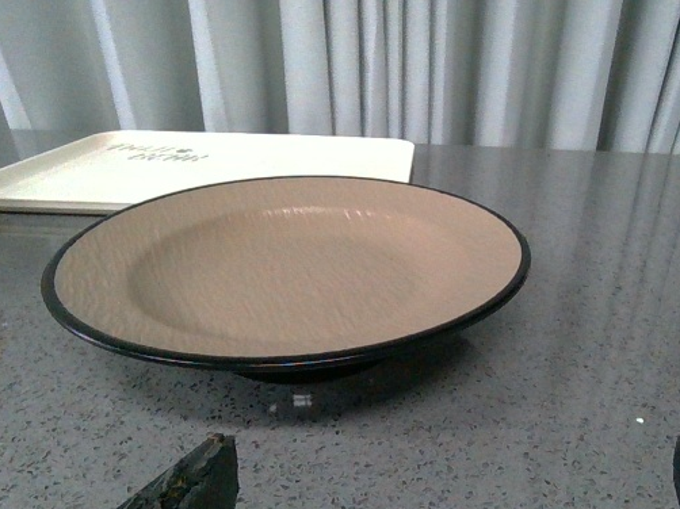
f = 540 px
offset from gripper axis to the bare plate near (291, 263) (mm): 70 to the left, then 51 down
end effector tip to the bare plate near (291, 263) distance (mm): 227
